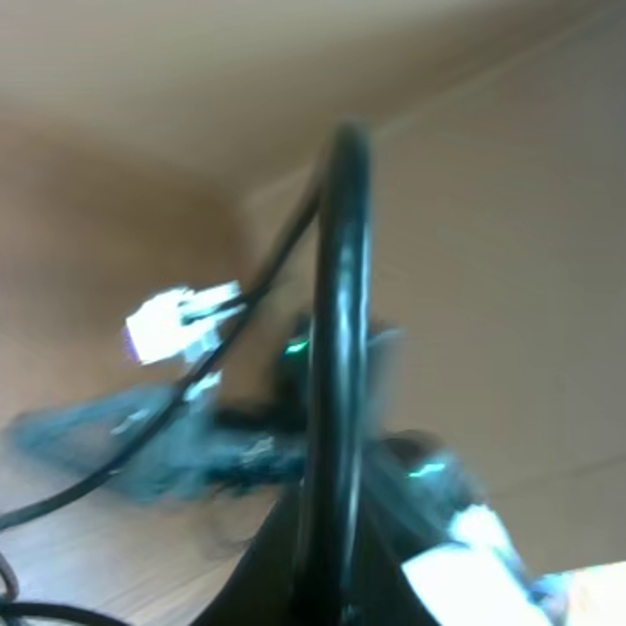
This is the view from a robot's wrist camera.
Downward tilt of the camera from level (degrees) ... 25 deg
